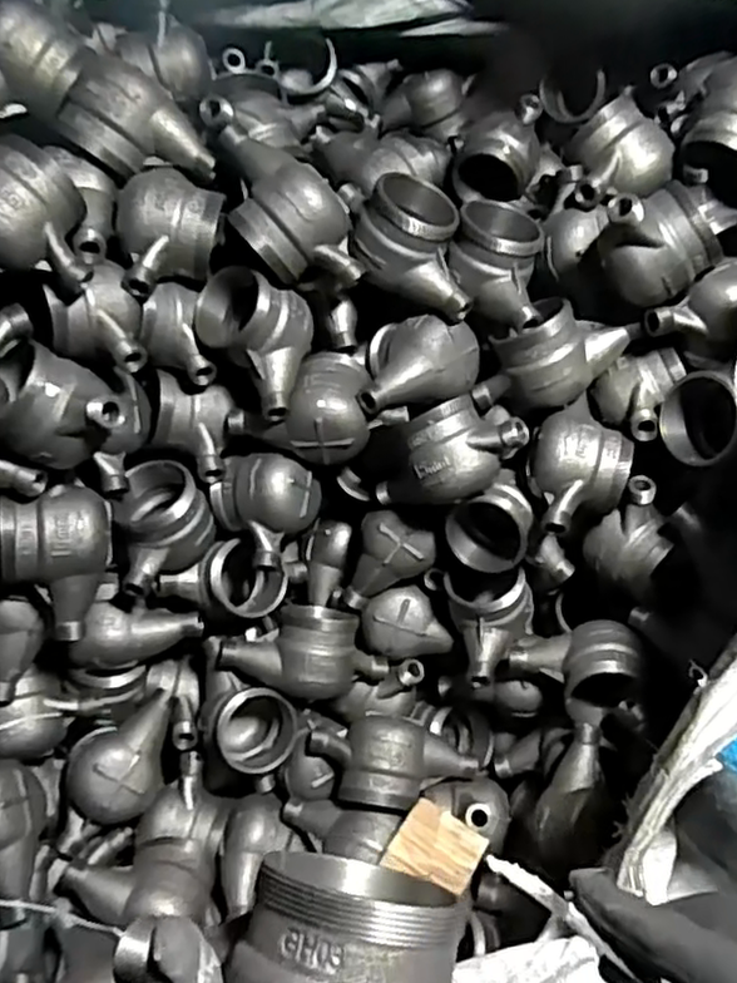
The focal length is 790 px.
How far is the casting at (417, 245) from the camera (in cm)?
71.4
